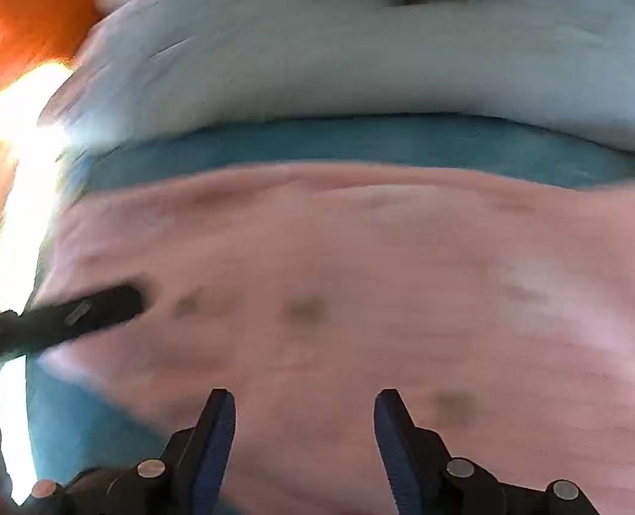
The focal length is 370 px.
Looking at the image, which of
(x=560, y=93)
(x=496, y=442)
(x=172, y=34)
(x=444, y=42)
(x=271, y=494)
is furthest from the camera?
(x=172, y=34)

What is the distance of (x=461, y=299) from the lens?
176 mm

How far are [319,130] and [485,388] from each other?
24.4cm

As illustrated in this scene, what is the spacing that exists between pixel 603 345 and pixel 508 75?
196 millimetres

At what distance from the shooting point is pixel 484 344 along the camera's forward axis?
163 mm

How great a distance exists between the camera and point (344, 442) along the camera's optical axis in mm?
165

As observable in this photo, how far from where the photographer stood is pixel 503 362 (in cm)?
15.6

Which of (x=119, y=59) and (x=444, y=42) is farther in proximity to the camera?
(x=119, y=59)

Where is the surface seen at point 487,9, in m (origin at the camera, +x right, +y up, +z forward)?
(0.149, 0.224, 0.249)

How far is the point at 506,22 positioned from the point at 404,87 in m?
0.116

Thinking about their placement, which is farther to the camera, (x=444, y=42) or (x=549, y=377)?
(x=444, y=42)

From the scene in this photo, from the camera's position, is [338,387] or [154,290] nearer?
[338,387]

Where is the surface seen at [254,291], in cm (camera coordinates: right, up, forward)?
(-4.0, -2.1, 23.3)

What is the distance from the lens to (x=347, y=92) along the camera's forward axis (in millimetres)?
287

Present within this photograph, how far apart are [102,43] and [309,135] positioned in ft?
1.979

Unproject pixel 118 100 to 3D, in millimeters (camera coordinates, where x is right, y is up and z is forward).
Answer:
(-272, 229, 435)

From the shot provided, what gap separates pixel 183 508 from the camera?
0.061m

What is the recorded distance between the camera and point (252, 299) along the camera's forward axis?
23.2 centimetres

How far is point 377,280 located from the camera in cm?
19.7

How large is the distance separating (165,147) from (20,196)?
52.9cm

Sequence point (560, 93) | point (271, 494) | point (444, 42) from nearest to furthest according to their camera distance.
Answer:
1. point (271, 494)
2. point (560, 93)
3. point (444, 42)

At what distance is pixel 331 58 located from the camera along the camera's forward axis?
0.941 ft

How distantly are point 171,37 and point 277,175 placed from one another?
0.366 meters
